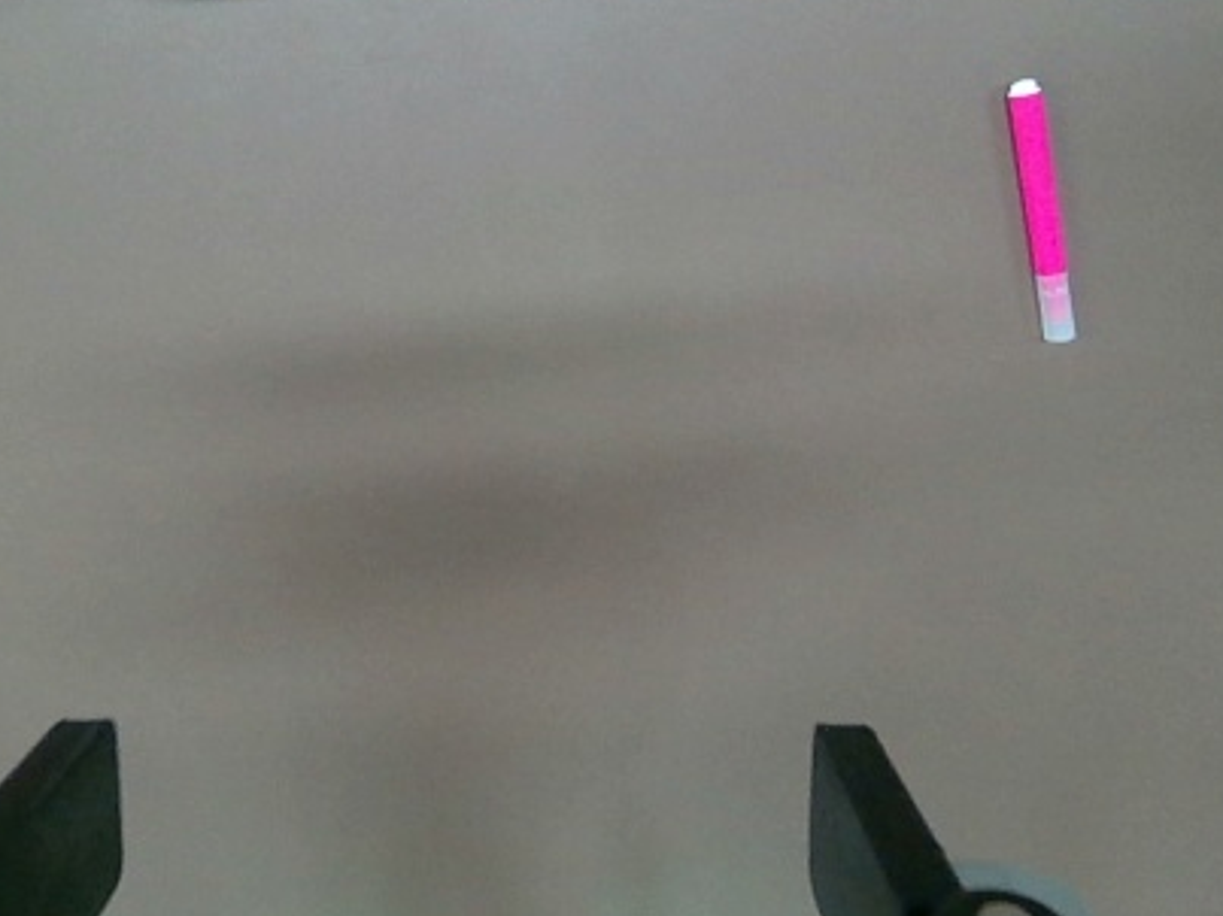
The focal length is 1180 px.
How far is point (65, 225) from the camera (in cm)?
56.9
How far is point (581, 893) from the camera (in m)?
0.660
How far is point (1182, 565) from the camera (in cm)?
62.7
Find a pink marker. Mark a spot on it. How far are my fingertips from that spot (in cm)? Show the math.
Where the fingertips would meet: at (469, 752), depth: about 16.4 cm
Pink marker: at (1024, 98), depth: about 56.2 cm
Forward = object depth - fingertip depth = 56.2 - 16.4 = 39.8 cm
Right of the fingertips: about 24.1 cm
Down from the fingertips: about -16.2 cm
Total distance = sqrt(forward^2 + right^2 + down^2) = sqrt(39.8^2 + 24.1^2 + (-16.2)^2) = 49.3 cm
